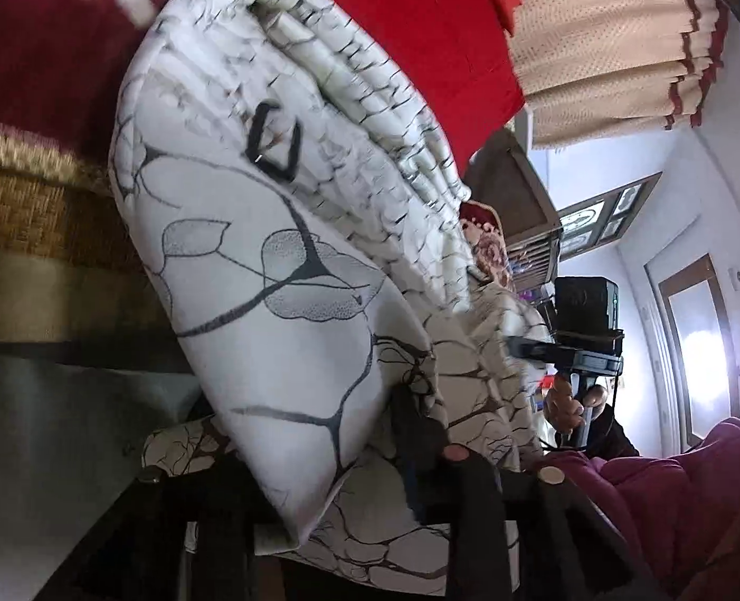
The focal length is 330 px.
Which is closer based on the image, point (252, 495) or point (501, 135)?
point (252, 495)

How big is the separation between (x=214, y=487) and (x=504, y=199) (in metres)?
1.480

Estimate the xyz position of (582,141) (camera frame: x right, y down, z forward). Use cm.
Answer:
(120.5, -89.2, 135.9)

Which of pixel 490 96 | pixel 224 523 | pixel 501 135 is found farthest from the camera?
pixel 501 135

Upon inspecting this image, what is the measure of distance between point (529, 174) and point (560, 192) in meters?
1.471

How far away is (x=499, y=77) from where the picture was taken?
0.804m

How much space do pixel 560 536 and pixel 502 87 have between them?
46.38 inches

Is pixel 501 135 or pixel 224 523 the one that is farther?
pixel 501 135

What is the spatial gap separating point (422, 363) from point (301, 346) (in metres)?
0.051

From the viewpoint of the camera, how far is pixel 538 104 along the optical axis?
1.152 metres

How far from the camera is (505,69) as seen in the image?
2.581 ft

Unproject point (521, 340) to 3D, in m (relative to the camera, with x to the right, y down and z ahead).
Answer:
(0.158, 0.040, 0.308)

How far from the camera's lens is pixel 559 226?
44.73 inches

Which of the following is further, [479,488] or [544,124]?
[544,124]

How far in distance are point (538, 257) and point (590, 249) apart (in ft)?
10.972

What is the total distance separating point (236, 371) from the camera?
0.078 meters

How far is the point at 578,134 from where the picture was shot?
4.437ft

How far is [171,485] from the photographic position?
0.222 feet

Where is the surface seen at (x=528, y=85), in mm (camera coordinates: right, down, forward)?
(707, -936, 1057)

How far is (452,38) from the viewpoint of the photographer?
62.3cm

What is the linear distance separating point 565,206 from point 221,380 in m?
3.226

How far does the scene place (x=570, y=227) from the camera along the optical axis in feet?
10.053

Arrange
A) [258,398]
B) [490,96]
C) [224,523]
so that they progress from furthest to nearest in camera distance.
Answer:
[490,96] > [258,398] > [224,523]
